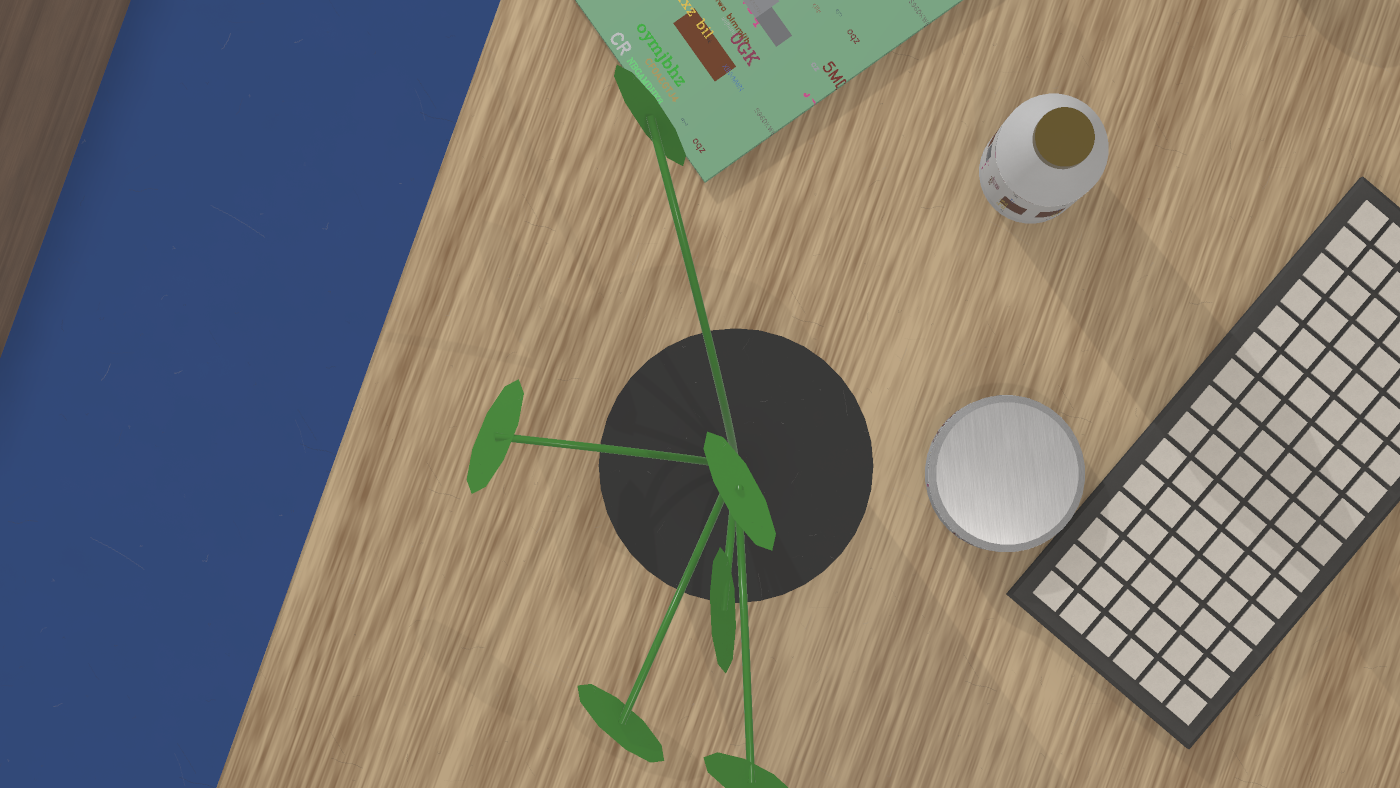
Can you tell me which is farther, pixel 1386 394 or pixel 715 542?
pixel 1386 394

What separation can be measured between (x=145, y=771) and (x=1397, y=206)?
3.675 feet

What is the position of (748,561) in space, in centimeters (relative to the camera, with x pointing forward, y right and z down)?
(179.2, 2.5, 8.6)

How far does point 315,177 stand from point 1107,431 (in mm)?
884

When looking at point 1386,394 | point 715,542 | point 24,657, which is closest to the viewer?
point 715,542

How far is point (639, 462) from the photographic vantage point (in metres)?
1.794

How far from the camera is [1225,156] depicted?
1.927 meters

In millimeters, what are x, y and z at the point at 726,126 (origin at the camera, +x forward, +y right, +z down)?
(1918, 15, -147)

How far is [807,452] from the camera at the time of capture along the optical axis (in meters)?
1.794

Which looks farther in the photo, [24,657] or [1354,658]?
[24,657]

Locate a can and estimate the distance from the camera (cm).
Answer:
(1005, 473), 188.6 cm

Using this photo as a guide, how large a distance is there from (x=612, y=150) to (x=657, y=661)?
0.282 m

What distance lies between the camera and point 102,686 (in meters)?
2.605

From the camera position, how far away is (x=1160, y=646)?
6.236ft

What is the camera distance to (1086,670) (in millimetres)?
1917

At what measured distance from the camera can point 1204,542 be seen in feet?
6.242

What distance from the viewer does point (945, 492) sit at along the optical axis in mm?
1886

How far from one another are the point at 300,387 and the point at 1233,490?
92.2cm

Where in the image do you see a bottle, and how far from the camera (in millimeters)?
(1043,158), 1747 millimeters
